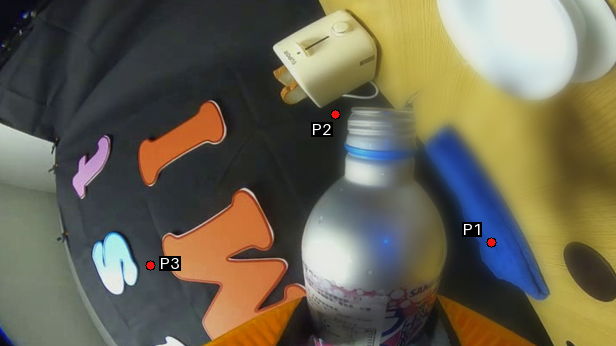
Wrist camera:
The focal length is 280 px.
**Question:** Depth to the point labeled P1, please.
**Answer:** 30.6 centimetres

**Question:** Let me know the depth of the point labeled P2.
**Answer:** 54.6 centimetres

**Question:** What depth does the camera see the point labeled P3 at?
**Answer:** 49.5 centimetres

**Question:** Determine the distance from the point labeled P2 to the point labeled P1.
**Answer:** 39.8 centimetres

